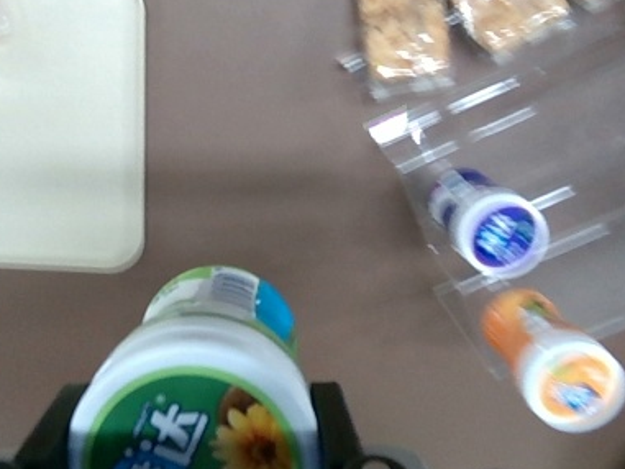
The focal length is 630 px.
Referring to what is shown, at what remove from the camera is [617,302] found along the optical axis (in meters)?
0.627

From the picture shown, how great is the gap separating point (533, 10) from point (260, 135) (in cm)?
24.1

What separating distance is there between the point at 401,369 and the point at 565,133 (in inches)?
10.49

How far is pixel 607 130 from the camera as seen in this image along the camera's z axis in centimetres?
57.8

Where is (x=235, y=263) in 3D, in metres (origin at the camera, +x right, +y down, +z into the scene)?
(-0.073, 0.026, 0.589)

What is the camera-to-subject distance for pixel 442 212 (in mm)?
465

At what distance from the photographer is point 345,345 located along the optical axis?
2.047 ft

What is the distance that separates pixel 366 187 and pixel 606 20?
0.800 ft

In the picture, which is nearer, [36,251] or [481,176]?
[481,176]

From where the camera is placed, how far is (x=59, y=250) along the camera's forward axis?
567 millimetres

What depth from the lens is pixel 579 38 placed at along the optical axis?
54.9 centimetres

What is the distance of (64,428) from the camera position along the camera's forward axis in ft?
0.408

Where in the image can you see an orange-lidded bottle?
(568, 371)

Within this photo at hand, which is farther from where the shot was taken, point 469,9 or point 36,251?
point 36,251

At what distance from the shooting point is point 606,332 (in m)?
0.621

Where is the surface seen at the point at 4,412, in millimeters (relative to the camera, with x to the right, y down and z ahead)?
(-310, 179, 617)

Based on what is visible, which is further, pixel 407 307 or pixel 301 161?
pixel 407 307

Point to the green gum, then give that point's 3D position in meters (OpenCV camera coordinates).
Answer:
[192, 450], at (-0.025, 0.044, 0.130)

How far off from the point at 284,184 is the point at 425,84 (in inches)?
5.98
